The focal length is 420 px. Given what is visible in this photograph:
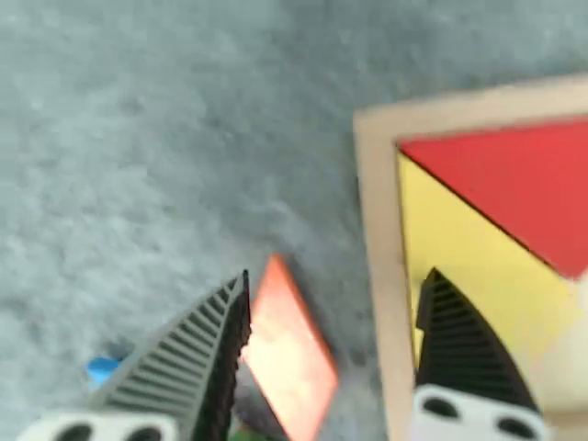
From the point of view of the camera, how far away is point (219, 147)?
12.0 cm

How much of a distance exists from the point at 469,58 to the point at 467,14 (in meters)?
0.011

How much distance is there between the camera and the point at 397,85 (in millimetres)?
111

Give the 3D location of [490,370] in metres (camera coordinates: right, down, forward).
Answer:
(0.041, 0.031, 0.084)

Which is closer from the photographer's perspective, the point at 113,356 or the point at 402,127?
the point at 402,127

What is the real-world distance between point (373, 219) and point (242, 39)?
6.0 centimetres

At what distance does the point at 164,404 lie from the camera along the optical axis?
77 mm

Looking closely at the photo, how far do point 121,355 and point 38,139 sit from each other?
0.246 feet

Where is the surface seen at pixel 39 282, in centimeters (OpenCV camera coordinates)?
(-8.0, 2.2, 13.8)

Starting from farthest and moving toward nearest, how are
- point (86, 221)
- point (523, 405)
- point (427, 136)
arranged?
point (86, 221)
point (427, 136)
point (523, 405)

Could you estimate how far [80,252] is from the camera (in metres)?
0.134

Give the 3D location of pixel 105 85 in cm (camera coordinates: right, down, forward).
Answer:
(-5.0, -3.7, 11.8)

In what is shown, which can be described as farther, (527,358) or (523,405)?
(527,358)

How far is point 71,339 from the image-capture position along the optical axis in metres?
0.143

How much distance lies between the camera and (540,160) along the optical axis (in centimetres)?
10.8

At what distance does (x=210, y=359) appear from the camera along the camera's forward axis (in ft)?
0.289

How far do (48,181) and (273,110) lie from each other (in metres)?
0.072

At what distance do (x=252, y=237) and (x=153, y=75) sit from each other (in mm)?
54

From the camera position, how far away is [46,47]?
4.57 inches

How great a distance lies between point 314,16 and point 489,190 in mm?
65

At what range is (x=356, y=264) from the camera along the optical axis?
128 millimetres

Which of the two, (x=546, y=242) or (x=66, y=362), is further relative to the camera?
(x=66, y=362)

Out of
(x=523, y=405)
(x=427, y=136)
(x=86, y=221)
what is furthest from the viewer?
(x=86, y=221)
